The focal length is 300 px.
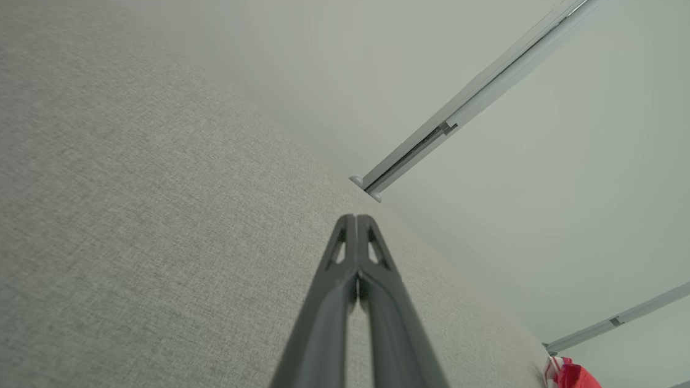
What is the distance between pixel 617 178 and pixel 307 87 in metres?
0.821

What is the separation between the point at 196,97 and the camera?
302 millimetres

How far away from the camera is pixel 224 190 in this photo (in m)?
0.240

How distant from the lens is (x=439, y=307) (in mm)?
367

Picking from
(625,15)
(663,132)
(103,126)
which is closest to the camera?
(103,126)

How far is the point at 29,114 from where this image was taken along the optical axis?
17.6 cm

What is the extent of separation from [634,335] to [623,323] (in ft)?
0.252

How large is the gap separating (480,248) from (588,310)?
0.550m

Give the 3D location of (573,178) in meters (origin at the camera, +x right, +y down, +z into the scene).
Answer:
(0.596, -0.040, 0.739)

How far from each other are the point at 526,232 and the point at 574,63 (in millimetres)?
463

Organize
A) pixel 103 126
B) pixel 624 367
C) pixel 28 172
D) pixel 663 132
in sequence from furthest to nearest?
pixel 624 367 > pixel 663 132 > pixel 103 126 > pixel 28 172

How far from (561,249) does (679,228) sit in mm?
350

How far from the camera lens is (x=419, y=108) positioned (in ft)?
2.222

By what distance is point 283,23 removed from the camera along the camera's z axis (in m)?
0.606

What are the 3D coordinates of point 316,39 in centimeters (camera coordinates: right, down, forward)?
(-5.7, -31.2, 61.9)

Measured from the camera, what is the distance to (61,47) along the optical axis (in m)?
0.226

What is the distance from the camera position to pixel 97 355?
5.12 inches

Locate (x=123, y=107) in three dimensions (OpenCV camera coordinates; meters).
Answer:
(-0.163, -0.064, 0.228)

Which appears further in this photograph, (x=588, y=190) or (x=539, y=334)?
(x=539, y=334)

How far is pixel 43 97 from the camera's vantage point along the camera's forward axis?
18.9cm

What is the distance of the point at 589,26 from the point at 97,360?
2.761ft

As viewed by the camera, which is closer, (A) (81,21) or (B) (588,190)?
(A) (81,21)

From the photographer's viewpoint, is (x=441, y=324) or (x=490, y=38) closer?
(x=441, y=324)
